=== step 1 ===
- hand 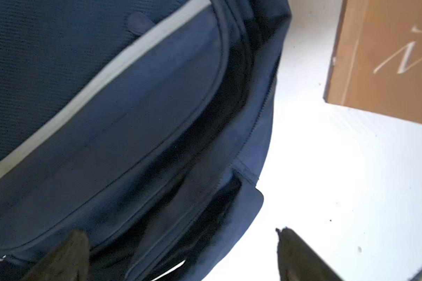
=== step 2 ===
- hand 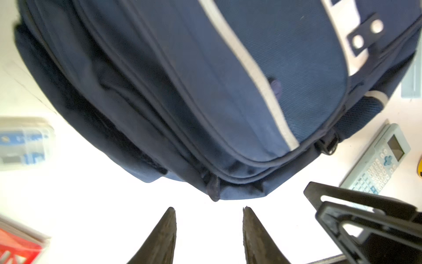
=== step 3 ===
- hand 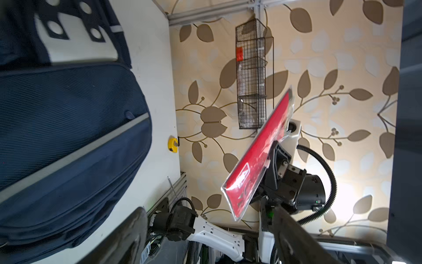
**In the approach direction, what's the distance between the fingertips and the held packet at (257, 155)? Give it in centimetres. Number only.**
8.3

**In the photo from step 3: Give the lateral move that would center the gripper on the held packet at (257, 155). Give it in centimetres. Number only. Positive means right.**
5.8

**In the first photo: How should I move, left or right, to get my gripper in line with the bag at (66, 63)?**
left

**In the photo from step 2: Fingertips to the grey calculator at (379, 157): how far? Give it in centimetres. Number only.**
38.2

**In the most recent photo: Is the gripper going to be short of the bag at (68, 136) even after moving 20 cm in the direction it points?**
No.

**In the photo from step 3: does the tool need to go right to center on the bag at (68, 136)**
No.

